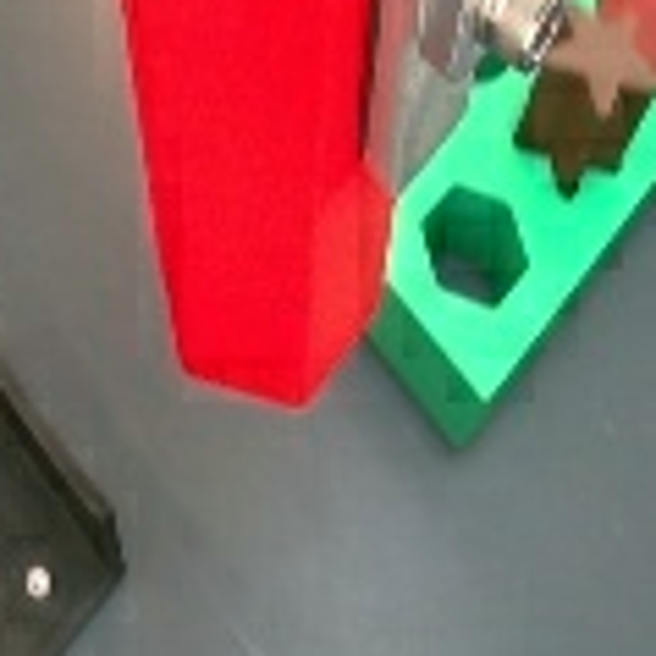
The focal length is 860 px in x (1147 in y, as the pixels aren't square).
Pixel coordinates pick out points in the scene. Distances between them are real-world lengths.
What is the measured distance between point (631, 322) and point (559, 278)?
0.077 meters

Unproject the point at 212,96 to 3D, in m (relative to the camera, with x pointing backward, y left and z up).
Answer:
(-0.123, 0.017, 0.025)

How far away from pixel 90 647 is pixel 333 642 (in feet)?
0.357

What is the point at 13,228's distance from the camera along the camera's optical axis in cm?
45.4

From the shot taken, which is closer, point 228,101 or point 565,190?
point 228,101

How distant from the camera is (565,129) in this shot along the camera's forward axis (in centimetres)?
43.0

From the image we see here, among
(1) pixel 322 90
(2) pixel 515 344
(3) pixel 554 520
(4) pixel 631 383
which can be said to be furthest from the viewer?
(4) pixel 631 383

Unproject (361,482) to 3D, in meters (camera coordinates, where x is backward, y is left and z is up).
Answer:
(-0.433, -0.015, -0.055)

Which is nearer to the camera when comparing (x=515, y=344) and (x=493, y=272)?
(x=515, y=344)

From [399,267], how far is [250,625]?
14.2 cm

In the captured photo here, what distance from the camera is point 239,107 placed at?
0.123m

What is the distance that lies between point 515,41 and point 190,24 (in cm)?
4.3

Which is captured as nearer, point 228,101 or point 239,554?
point 228,101

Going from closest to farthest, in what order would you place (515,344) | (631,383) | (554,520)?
(515,344) < (554,520) < (631,383)

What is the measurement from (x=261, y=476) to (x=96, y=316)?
106 mm

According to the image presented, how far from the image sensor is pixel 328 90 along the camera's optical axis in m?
0.119

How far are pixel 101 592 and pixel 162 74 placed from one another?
12.01 inches

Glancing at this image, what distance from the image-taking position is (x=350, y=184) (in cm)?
14.0

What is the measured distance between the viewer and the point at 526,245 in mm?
431

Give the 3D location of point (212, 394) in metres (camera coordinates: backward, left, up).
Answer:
(-0.438, 0.059, -0.024)

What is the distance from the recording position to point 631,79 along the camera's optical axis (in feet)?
1.341

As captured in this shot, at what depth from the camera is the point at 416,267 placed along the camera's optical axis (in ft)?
1.375

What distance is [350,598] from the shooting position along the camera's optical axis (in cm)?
41.4
